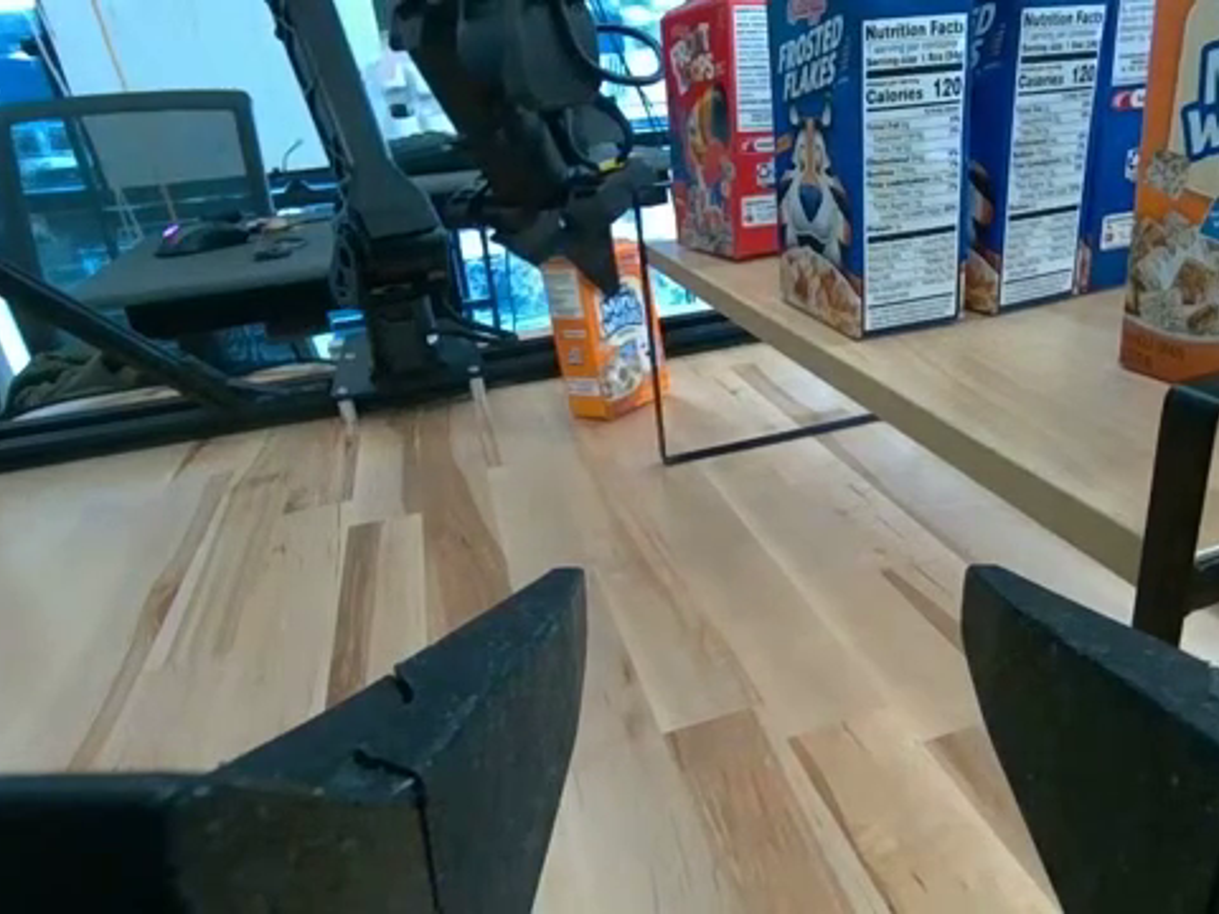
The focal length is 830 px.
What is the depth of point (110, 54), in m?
2.457
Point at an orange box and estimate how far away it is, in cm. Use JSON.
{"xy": [598, 326], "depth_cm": 60.3}
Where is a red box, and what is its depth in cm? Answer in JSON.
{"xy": [722, 176], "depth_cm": 42.0}
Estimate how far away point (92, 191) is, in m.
1.596
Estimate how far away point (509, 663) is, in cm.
7.8
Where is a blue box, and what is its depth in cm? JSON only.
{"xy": [869, 54], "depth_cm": 25.1}
